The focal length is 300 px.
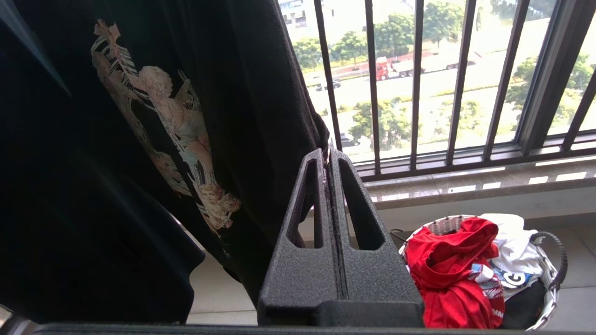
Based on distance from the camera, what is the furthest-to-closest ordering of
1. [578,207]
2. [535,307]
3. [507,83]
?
1. [578,207]
2. [507,83]
3. [535,307]

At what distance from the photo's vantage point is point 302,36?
0.843 metres

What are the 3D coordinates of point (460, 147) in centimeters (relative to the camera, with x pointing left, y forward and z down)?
(-60.4, 110.5, -7.8)

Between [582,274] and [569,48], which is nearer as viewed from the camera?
[569,48]

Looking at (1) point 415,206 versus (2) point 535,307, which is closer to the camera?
(2) point 535,307

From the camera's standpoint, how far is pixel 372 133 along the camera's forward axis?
3.432 feet

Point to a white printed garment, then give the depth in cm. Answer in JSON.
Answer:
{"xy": [512, 241], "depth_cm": 79.8}

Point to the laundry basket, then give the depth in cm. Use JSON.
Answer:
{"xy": [554, 279], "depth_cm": 71.2}

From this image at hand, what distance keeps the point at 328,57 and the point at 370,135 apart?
0.323 m

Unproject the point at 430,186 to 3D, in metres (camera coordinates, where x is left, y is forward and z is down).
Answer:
(-0.496, 1.105, 0.064)

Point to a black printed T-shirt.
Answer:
[186, 116]

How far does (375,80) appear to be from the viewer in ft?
2.988

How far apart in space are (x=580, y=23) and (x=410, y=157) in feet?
1.870

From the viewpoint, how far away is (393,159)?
3.761 ft

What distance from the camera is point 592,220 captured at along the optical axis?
1.131 metres

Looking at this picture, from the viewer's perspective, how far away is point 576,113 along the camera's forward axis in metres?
0.962

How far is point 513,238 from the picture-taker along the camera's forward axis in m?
0.803

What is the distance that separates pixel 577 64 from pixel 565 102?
0.418ft

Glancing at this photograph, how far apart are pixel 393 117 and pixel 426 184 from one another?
29.6 centimetres

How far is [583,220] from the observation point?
3.715 feet
